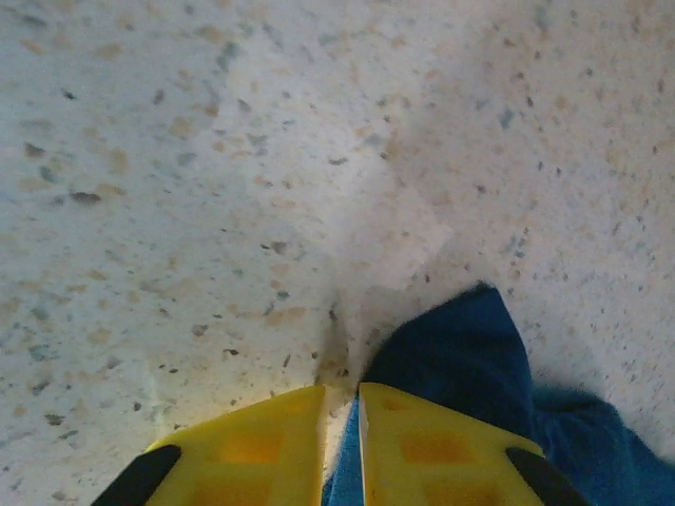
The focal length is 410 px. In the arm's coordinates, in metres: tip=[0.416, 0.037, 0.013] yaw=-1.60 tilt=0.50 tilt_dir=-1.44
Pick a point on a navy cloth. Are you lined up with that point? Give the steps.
Navy cloth: at (458, 357)
Going straight down, the gripper lands at: (340, 399)
Gap right in the picture: about 0.027 m
Gap up in the picture: about 0.007 m
Picture right, in the arm's axes = (cos(yaw), sin(yaw)) = (cos(-1.60), sin(-1.60)) = (-0.029, -1.000)
Picture up, in the arm's axes = (-sin(yaw), cos(yaw)) = (1.000, -0.029)
Move = gap right * picture right + gap up * picture up = 0.027 * (-0.029, -1.000) + 0.007 * (1.000, -0.029) = (0.006, -0.027) m
New position = tip + move = (0.416, 0.037) + (0.006, -0.027) = (0.422, 0.010) m
Length of the move = sqrt(0.006^2 + (-0.027)^2) = 0.028 m
Lined up (within 0.02 m)? 0.028 >= 0.02, so no
